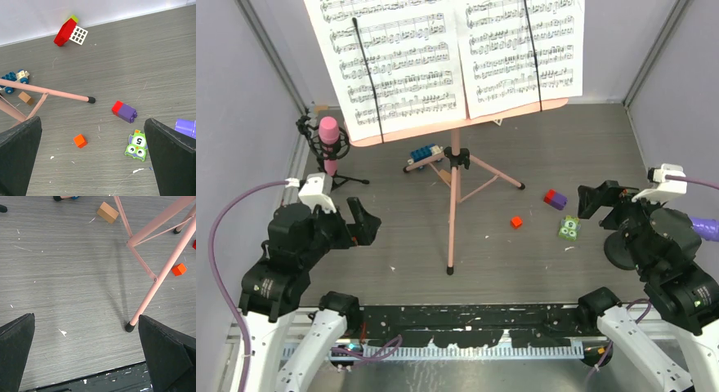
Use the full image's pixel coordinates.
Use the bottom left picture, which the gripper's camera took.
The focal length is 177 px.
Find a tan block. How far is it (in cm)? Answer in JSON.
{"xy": [108, 212], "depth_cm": 44.9}
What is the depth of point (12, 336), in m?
0.105
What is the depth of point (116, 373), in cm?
41.2
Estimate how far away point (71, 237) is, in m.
0.431
